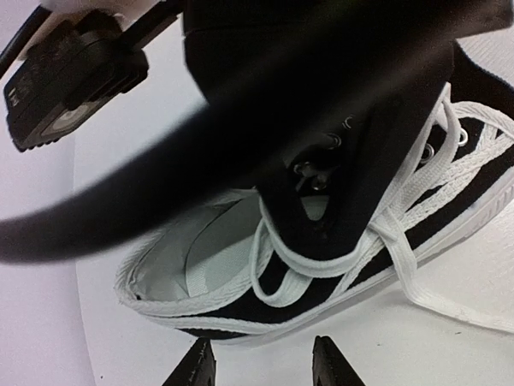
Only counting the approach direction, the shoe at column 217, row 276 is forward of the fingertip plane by 6 cm.
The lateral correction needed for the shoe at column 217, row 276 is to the left.
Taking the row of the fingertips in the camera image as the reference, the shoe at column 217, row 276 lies above it.
